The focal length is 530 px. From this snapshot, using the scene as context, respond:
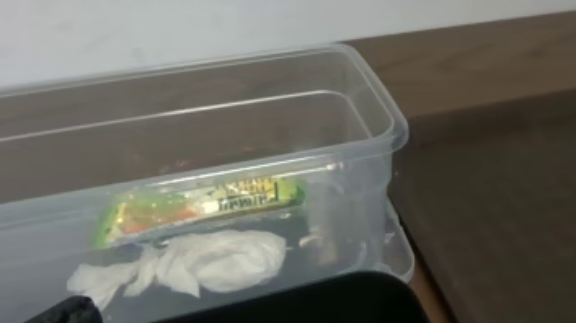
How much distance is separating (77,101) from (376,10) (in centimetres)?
37.0

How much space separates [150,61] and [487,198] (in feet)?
1.312

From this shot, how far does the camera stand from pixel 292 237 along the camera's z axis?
0.952 feet

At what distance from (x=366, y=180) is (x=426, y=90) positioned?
0.853 feet

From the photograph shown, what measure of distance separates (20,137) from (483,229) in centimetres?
30.0

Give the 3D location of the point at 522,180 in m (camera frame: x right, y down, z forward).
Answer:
(0.170, 0.014, 0.367)

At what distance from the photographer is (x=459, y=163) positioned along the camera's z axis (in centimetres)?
39.0

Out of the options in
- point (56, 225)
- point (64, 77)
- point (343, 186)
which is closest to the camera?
point (56, 225)

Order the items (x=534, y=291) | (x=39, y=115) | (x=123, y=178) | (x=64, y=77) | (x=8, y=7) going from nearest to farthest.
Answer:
(x=534, y=291) → (x=39, y=115) → (x=123, y=178) → (x=8, y=7) → (x=64, y=77)

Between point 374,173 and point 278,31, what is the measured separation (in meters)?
0.370

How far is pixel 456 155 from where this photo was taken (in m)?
0.398

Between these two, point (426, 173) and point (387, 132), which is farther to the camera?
point (426, 173)

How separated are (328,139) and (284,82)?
53 millimetres

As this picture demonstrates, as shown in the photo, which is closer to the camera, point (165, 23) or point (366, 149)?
point (366, 149)

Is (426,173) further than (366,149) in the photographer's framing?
Yes

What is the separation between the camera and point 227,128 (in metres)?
0.369

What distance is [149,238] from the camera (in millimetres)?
268

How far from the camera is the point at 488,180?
1.220 ft

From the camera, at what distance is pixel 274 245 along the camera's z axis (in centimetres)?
29.5

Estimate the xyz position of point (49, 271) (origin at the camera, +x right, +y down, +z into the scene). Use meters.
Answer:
(-0.110, 0.051, 0.262)

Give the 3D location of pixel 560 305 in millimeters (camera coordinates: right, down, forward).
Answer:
(149, 79, 278)

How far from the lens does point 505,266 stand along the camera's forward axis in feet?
1.001

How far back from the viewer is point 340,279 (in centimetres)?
26.0
